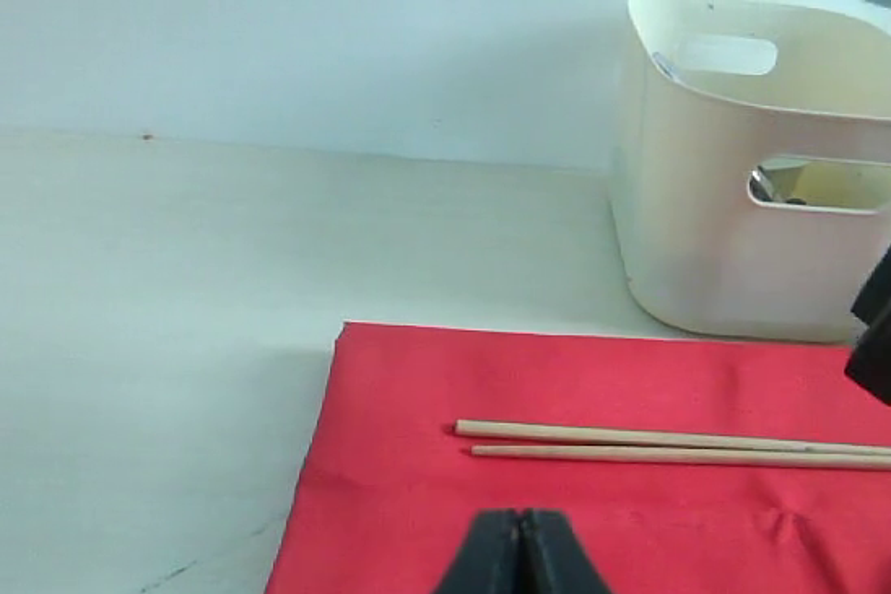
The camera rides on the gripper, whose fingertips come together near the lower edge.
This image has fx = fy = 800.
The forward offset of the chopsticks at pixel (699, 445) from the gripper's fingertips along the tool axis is 24.3 centimetres.
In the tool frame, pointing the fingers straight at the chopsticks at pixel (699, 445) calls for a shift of 8.5 centimetres to the right and 10.3 centimetres down.
